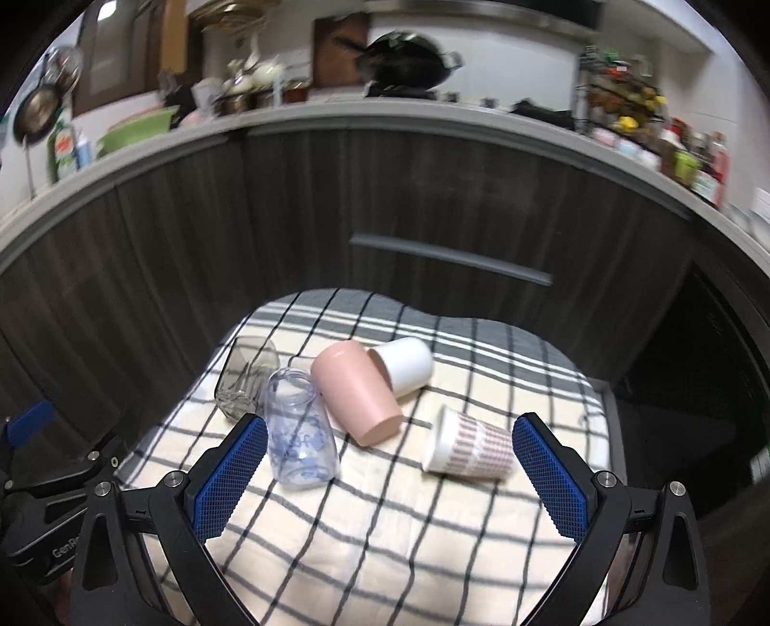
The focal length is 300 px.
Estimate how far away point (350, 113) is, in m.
0.582
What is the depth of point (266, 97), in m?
0.905
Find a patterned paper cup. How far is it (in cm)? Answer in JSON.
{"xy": [469, 448], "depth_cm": 26.0}
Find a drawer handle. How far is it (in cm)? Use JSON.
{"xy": [450, 256], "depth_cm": 78.4}
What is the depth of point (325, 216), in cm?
81.9
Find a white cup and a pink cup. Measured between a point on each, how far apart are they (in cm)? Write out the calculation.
White cup: pixel (404, 364), depth ≈ 34.0 cm
Pink cup: pixel (354, 390), depth ≈ 30.3 cm
Offset in the image plane ≈ 5.9 cm
Depth offset = 34.0 − 30.3 = 3.7 cm
Distance = √(offset in the image plane² + depth offset²) = √(5.9² + 3.7²) = 7.0 cm
